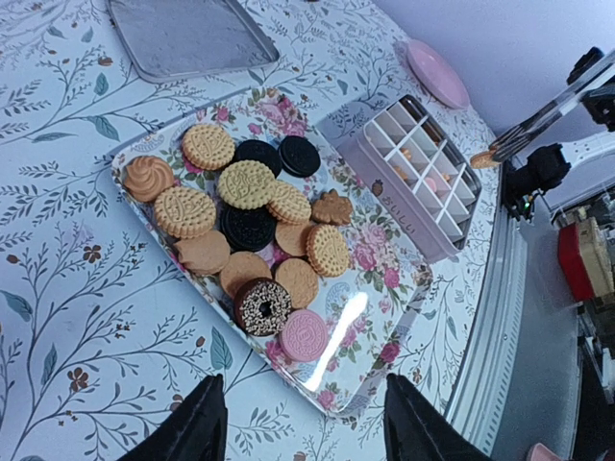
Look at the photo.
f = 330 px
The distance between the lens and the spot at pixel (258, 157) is 29.5 centimeters.
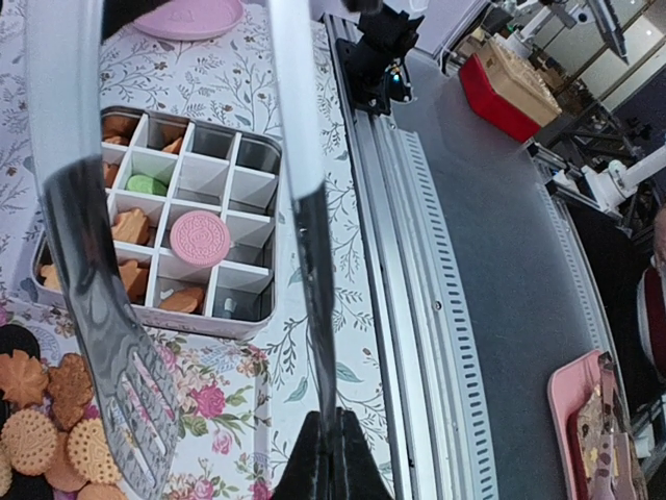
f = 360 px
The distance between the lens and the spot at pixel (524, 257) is 50.7 centimeters.
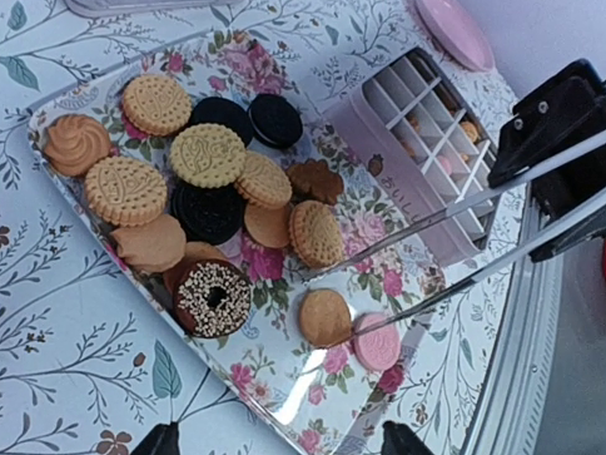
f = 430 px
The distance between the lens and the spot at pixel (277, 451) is 23.8 centimeters.
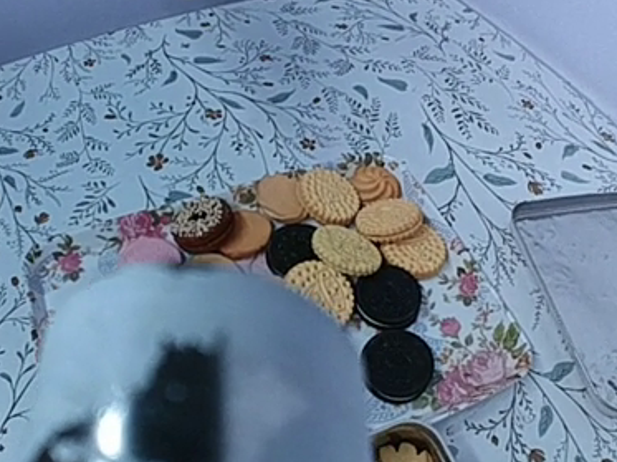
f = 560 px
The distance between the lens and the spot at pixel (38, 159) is 43.8 centimeters.
